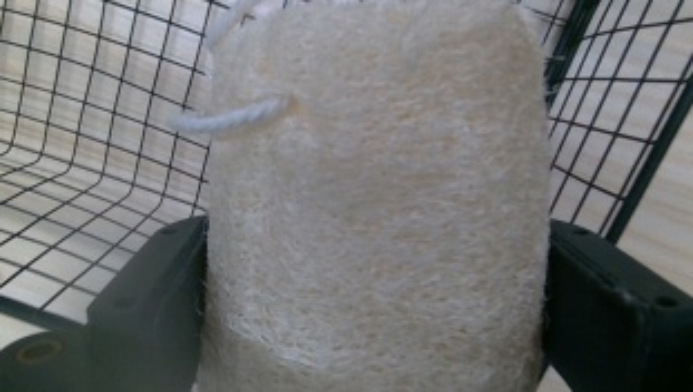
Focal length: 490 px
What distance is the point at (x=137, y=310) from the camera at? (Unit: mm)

66

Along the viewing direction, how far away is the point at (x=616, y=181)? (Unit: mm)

181

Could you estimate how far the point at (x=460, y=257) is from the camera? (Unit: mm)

69

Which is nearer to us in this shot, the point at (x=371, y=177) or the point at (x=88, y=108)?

point at (x=371, y=177)

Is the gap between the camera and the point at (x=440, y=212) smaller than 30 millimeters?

No.

